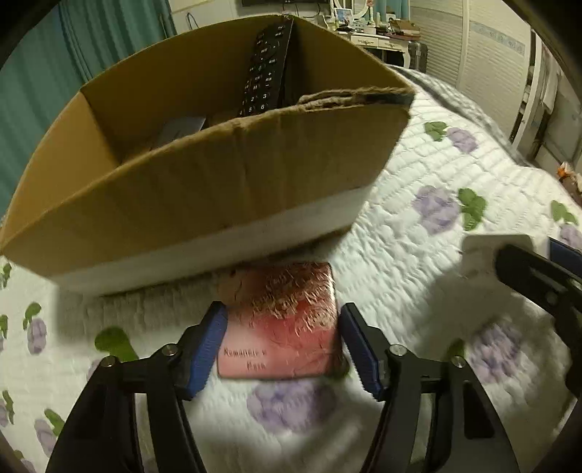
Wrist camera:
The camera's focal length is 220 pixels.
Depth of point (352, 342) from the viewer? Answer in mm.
96 mm
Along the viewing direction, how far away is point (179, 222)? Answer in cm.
7.6 cm
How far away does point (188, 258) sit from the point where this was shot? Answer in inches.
4.1 in
